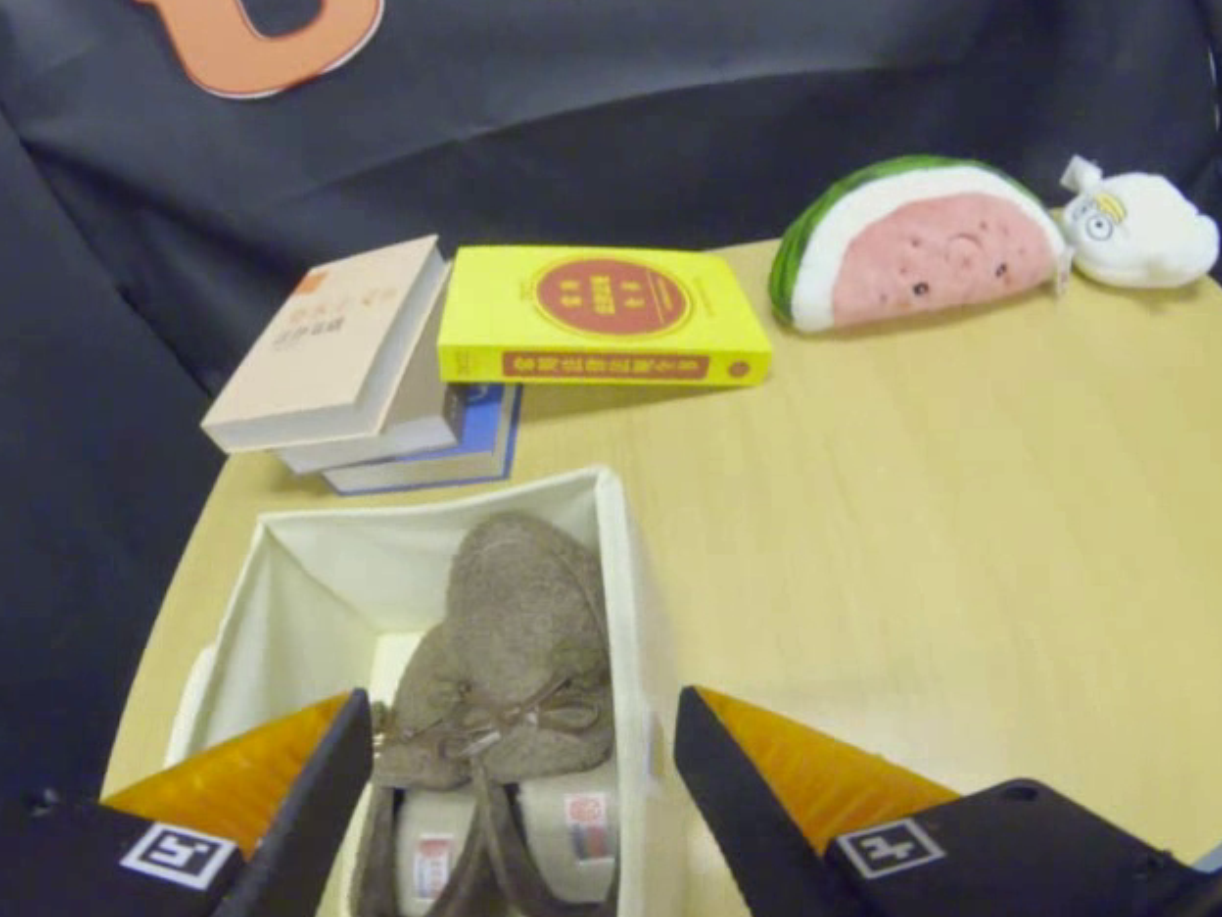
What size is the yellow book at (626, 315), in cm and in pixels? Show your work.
Physical size ≈ 26.0 cm
Opposite edges: (443, 314), (757, 316)
Size in the image = sqrt((757 - 443)^2 + (316 - 314)^2) = 314 px
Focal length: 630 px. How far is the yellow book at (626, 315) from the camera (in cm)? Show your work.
Depth = focal length * physical size / size in the image = 630 * 26.0 / 314 = 52.2 cm
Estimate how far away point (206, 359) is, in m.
0.928
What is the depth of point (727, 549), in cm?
39.0
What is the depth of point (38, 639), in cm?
62.5
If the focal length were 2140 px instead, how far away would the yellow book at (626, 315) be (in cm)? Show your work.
Depth = focal length * physical size / size in the image = 2140 * 26.0 / 314 = 177.2 cm
